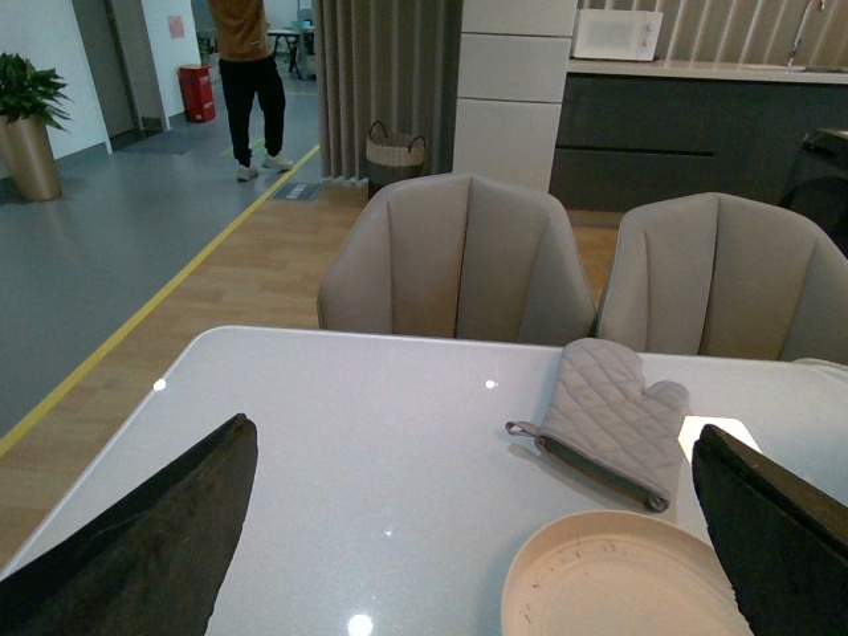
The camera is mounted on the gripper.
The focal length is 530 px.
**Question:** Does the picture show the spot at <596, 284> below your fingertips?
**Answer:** No

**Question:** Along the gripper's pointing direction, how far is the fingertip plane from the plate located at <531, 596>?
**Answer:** 18.0cm

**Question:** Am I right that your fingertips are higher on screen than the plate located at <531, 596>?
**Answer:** Yes

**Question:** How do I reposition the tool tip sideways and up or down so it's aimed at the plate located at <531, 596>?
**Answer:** Right: 7.9cm, then down: 33.2cm

